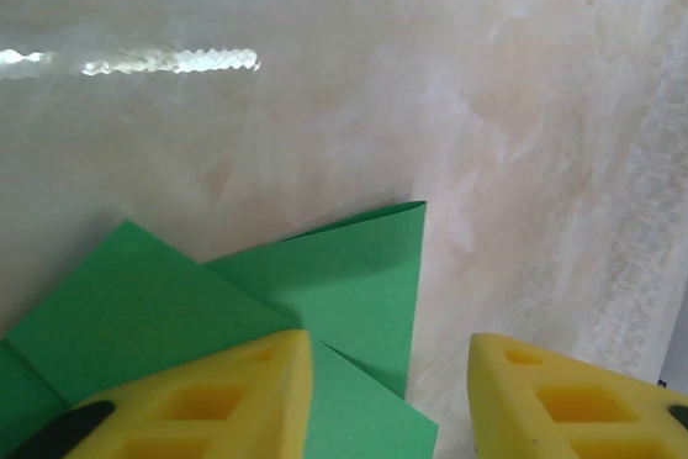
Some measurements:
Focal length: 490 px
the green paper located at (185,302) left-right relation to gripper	Left
